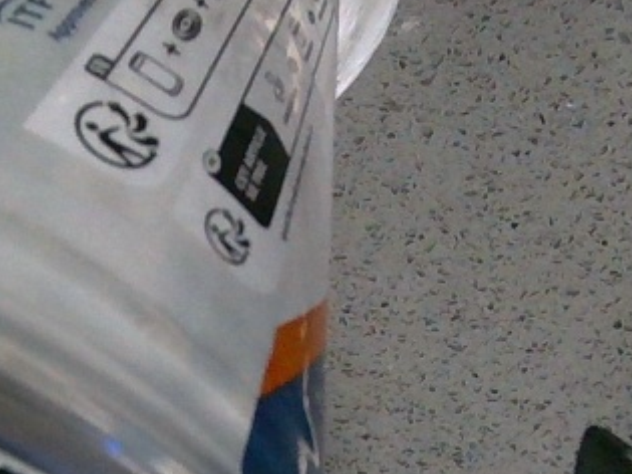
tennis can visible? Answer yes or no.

yes

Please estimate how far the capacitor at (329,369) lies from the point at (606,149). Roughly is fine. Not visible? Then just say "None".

None

